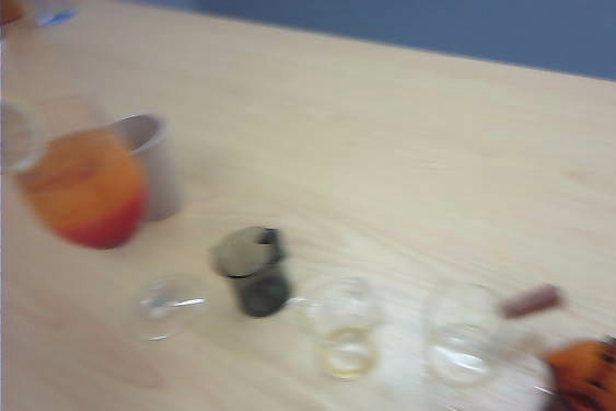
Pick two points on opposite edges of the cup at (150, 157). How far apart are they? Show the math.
Physical size ≈ 10.8 cm
Opposite edges: (134, 115), (172, 214)
Size in pixels = √((172 − 134)² + (214 − 115)²) = 106 px
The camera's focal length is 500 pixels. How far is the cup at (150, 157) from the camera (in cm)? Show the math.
Distance from the camera = focal length × physical size / size in pixels = 500 × 10.8 / 106 = 50.9 cm
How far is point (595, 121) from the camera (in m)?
0.572
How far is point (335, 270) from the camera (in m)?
0.474
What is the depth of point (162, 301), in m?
0.473
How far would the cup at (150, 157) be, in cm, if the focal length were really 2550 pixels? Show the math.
Distance from the camera = focal length × physical size / size in pixels = 2550 × 10.8 / 106 = 259.8 cm
